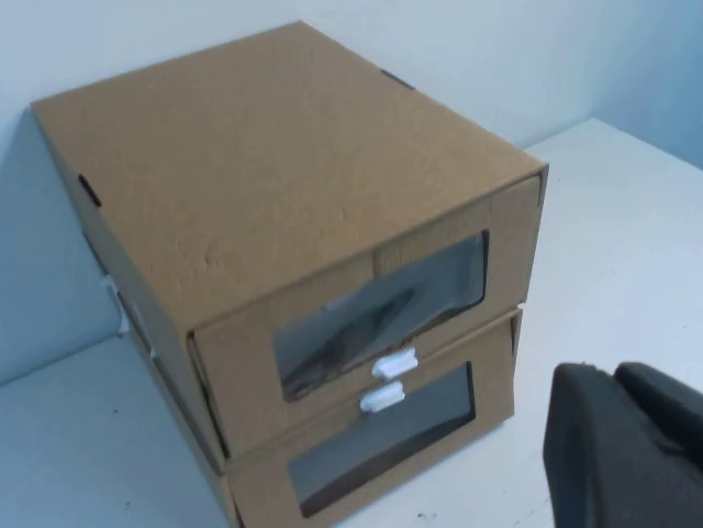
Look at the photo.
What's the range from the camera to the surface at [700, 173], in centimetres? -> 80.2 cm
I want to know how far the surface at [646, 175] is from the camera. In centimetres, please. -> 80.8 cm
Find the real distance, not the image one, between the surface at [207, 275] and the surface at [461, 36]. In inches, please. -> 18.7 in
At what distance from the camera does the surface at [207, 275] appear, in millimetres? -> 358 mm
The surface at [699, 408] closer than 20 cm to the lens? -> yes
